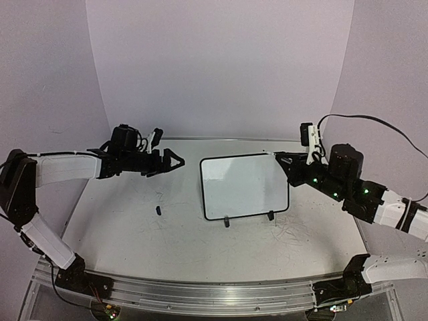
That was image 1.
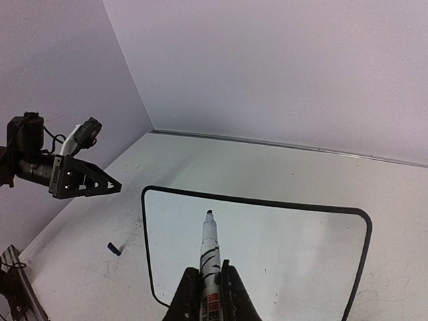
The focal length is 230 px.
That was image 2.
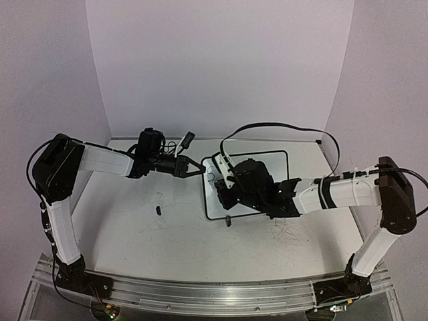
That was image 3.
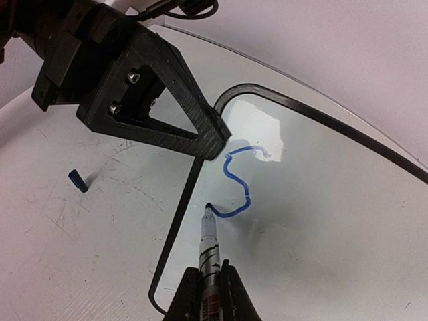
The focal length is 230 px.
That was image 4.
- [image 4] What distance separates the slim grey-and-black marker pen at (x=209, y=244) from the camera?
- Somewhere near 4.2 inches.
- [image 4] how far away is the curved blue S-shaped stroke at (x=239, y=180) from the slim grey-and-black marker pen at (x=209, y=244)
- I'd say 1.7 inches.
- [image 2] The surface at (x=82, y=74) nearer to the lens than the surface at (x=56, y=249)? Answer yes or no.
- No.
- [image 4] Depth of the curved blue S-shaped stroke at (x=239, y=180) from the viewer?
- Its depth is about 5.2 inches.
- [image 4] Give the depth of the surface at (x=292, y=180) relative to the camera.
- Approximately 4.7 inches.
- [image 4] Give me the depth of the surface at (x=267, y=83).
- Depth: 18.2 inches.
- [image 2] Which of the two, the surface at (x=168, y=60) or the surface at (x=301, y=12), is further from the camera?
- My answer is the surface at (x=168, y=60).
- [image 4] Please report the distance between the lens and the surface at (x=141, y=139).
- Roughly 5.2 inches from the viewpoint.
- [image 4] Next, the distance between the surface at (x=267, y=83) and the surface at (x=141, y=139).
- 15.7 inches
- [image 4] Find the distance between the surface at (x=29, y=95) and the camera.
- I'd estimate 15.9 inches.
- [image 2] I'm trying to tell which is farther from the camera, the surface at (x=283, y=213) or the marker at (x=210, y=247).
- The surface at (x=283, y=213) is farther.
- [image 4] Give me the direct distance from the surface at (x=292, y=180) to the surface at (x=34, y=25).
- Close to 8.3 inches.
